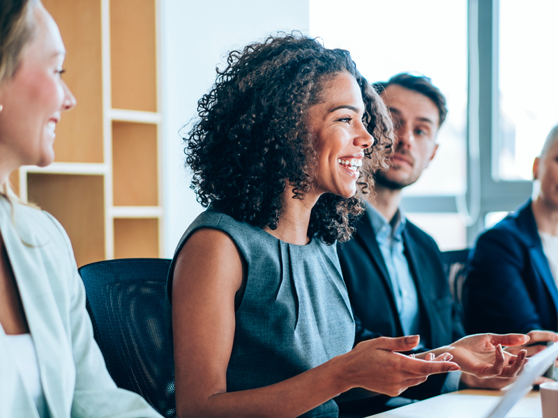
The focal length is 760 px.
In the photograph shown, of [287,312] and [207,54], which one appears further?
[207,54]

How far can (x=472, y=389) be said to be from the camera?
146 cm

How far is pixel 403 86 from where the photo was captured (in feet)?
7.13

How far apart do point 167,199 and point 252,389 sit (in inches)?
73.5

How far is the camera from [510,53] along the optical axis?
13.2ft

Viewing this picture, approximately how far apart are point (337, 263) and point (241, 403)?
18.7 inches

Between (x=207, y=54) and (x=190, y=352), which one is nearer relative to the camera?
(x=190, y=352)

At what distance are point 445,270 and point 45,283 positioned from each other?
139 centimetres

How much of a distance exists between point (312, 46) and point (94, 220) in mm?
1344

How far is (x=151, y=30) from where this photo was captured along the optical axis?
2762mm

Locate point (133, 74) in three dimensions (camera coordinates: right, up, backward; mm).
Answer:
(-528, 489, -2793)

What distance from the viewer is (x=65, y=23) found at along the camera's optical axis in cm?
260

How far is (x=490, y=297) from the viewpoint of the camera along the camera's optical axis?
1.99 metres

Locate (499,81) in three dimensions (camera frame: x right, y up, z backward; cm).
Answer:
(120, 70, -407)

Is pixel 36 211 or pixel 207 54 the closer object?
pixel 36 211

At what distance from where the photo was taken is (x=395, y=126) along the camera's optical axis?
2148 mm

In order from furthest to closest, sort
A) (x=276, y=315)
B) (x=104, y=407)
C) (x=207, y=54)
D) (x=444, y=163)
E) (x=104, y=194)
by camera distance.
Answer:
(x=444, y=163) > (x=207, y=54) > (x=104, y=194) > (x=276, y=315) > (x=104, y=407)

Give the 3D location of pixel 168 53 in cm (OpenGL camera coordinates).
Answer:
(-43, 61, -301)

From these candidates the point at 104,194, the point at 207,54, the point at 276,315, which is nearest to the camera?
the point at 276,315

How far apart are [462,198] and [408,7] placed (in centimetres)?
110

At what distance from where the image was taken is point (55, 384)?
980 millimetres

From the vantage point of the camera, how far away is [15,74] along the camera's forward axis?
0.91 meters

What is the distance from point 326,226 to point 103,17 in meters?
1.40
